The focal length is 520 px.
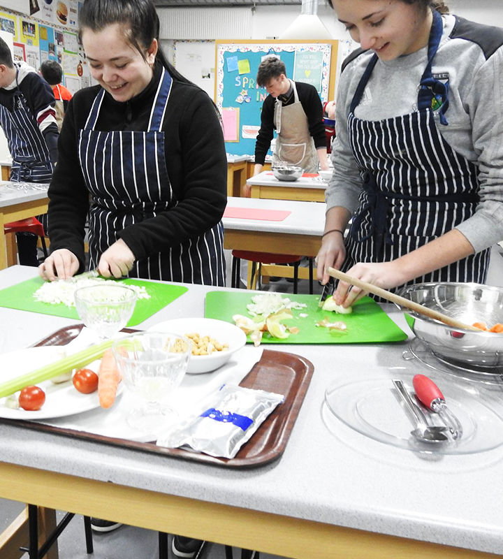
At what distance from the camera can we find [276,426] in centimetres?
76

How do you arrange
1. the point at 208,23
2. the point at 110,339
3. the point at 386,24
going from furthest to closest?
the point at 208,23 > the point at 386,24 > the point at 110,339

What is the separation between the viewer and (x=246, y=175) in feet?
23.6

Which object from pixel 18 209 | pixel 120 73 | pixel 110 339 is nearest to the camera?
pixel 110 339

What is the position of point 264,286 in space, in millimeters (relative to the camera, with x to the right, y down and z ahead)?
(106, 54, 4262)

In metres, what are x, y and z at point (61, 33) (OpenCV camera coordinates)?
(-3.01, -3.91, 8.26)

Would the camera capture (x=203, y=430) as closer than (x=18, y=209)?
Yes

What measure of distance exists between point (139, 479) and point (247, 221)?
1.92m

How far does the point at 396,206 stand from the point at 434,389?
658mm

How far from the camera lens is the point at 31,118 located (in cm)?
362

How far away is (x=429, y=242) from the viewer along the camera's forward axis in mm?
1188

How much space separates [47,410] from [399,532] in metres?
0.49

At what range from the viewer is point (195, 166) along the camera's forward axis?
1.55 meters

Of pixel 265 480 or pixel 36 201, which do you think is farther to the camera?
pixel 36 201

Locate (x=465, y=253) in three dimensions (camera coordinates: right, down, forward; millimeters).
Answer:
(478, -58, 1160)

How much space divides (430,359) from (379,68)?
751 mm

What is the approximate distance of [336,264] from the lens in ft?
4.73

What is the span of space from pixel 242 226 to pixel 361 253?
1.03 meters

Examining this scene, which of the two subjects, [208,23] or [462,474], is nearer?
[462,474]

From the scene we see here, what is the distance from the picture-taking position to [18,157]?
3.81 metres

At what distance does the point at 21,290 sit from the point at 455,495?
115cm

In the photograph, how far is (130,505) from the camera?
0.68 m

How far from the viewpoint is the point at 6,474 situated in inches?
28.2
